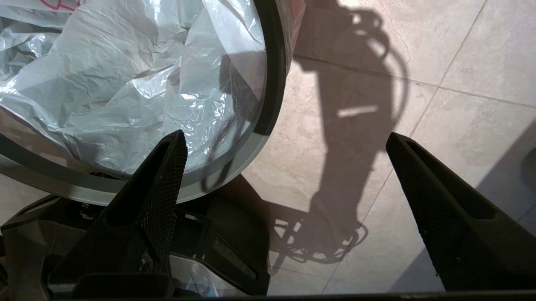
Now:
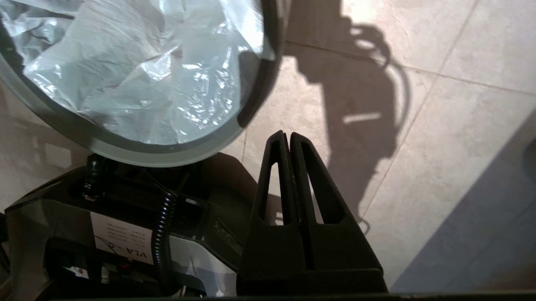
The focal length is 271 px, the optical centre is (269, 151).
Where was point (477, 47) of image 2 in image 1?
[478, 60]
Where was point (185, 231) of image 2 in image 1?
[185, 250]
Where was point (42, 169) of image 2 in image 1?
hidden
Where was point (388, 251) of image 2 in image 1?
[387, 255]
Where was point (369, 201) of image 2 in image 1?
[368, 208]
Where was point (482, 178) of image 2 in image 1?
[480, 187]
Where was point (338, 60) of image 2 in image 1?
[338, 72]
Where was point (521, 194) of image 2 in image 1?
[518, 202]
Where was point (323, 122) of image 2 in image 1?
[321, 133]
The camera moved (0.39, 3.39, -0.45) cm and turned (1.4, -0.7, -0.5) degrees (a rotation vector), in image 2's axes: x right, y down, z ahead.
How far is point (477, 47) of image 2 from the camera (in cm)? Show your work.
Match in image 1: (478, 60)
Lens distortion: small
Corrected for the turn = (478, 60) rotated by (-1.4, 0.7, 0.5) degrees = (482, 68)
Disparity in y = 68 − 47 = 21 px
Pixels from centre = 68 − 151 = -83 px
Depth = (focal length × move down − pixels from centre × move ahead) ÷ disparity = (271 × 3.39 − (-83) × (-0.45)) ÷ 21 = (918.69 − 37.35) ÷ 21 = 881.34 ÷ 21 = 42.0 cm
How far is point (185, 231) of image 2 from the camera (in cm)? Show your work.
Match in image 1: (185, 250)
Lens distortion: small
Corrected for the turn = (185, 250) rotated by (-1.4, 0.7, 0.5) degrees = (187, 256)
Disparity in y = 256 − 231 = 25 px
Pixels from centre = 256 − 151 = 105 px
Depth = (focal length × move down − pixels from centre × move ahead) ÷ disparity = (271 × 3.39 − 105 × (-0.45)) ÷ 25 = (918.69 − (-47.25)) ÷ 25 = 965.94 ÷ 25 = 38.6 cm
